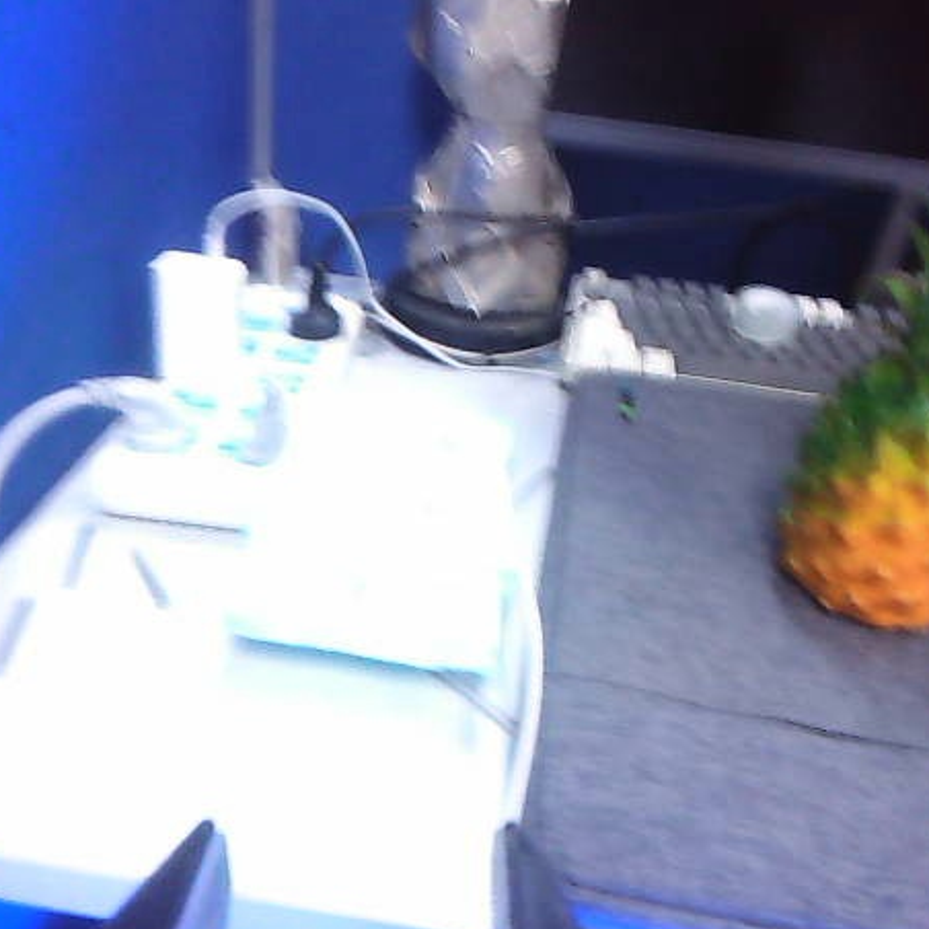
Q1. How far would the fingers have to move in a straight line to touch the pineapple? (Unit: mm) A rough figure will do.
A1. 374 mm

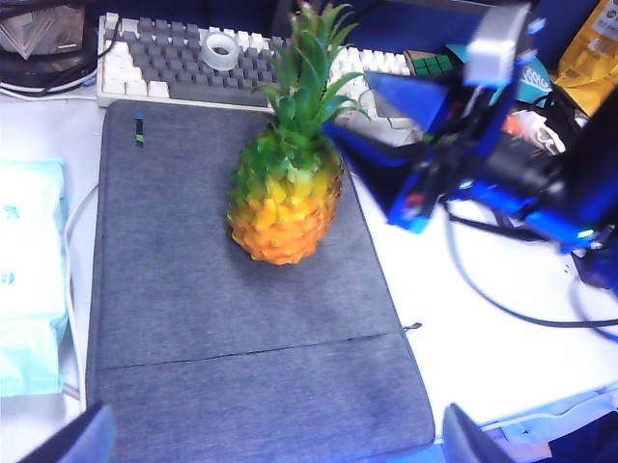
Q2. How far would the fingers have to move in a straight line to touch the pineapple? (Unit: mm) A rough figure will do.
A2. 264 mm

